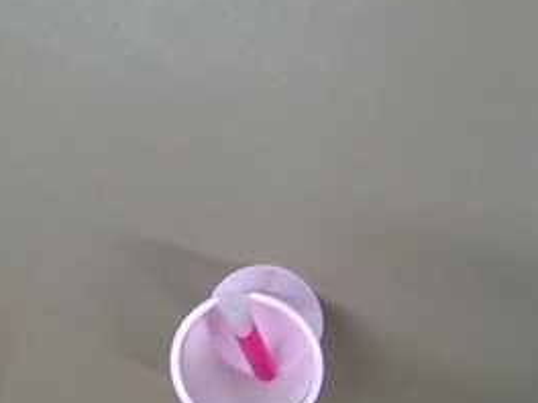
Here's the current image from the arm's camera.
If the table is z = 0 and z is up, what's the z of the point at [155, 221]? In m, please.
0.000 meters
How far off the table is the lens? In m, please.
0.536 meters
